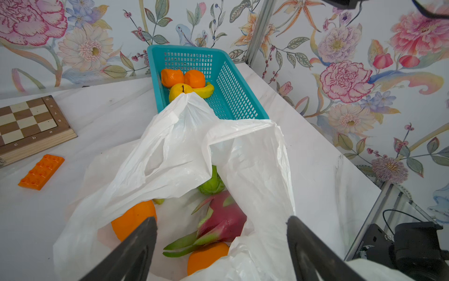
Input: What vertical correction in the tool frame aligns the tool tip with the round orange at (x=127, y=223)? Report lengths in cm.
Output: Shift 14 centimetres down.
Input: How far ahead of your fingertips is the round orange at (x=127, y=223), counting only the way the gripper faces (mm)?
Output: 107 millimetres.
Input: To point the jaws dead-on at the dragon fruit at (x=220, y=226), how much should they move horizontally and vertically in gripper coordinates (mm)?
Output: 1 millimetre left; 155 millimetres down.
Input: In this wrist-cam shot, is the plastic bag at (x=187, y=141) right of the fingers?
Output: No.
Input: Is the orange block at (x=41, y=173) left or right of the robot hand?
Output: Left.
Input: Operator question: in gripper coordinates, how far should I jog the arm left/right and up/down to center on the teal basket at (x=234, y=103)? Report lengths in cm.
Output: Move 5 centimetres right and 5 centimetres down.
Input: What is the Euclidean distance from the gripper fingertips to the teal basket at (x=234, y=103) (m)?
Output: 0.45 metres.
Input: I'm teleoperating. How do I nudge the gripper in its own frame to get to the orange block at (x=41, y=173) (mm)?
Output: 341 millimetres left; 105 millimetres down; 181 millimetres forward.
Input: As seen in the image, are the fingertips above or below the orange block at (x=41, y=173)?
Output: The fingertips appear below the orange block at (x=41, y=173) in the image.
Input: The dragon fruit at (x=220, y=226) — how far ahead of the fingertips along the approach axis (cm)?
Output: 11 centimetres.
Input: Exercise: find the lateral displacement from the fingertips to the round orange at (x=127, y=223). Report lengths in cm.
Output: 15 centimetres left.
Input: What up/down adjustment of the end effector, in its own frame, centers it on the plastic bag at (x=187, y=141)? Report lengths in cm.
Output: It's 3 centimetres down in the gripper's frame.
